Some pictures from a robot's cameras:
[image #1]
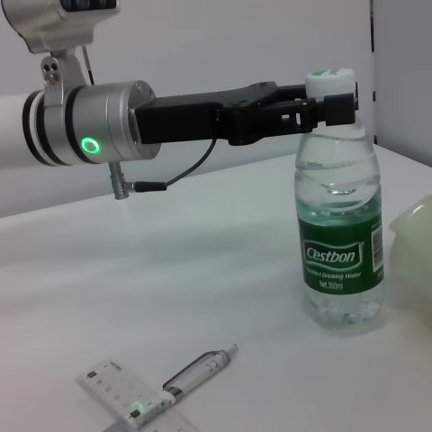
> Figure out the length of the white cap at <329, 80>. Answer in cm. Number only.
3.0
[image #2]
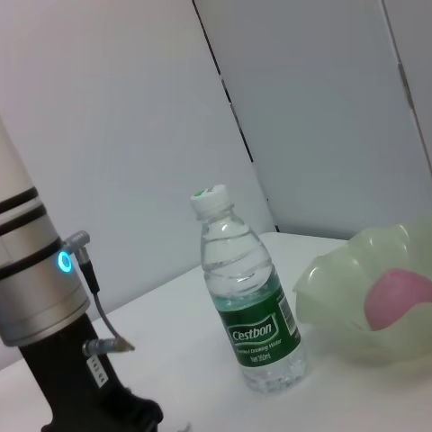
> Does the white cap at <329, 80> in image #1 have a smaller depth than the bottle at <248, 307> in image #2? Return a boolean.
True
